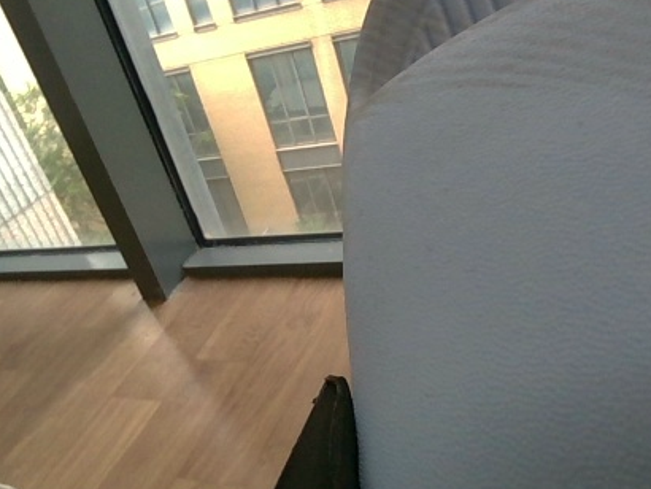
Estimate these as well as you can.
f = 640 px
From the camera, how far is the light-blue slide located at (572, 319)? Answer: 65mm
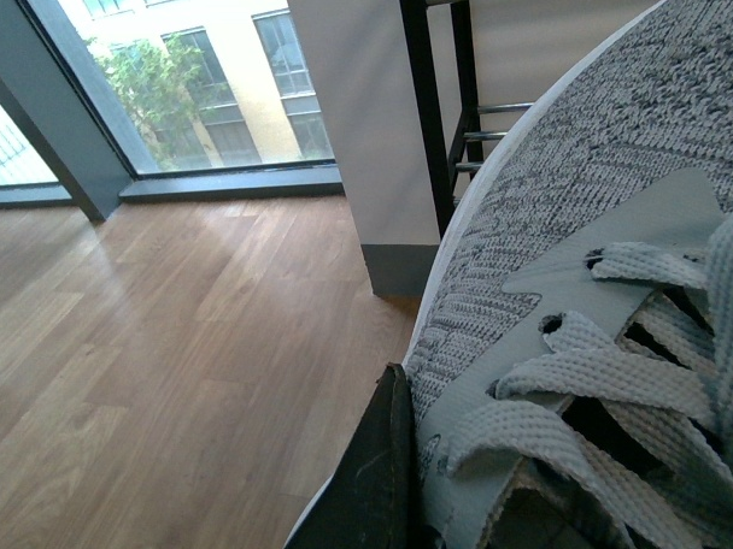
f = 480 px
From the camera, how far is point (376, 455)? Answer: 68mm
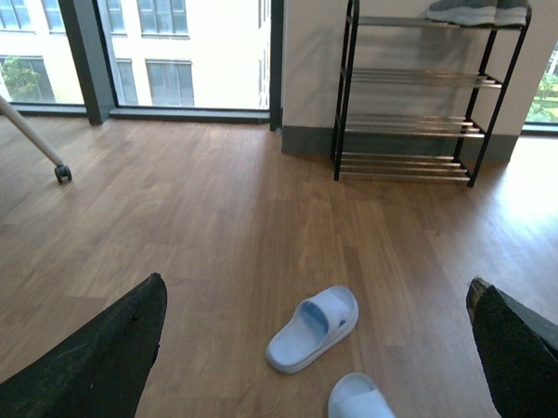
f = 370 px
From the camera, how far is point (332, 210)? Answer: 1056mm
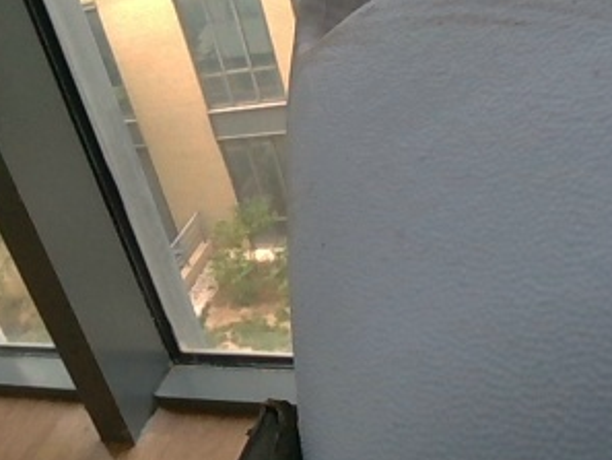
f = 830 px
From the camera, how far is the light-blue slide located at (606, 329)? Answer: 65mm
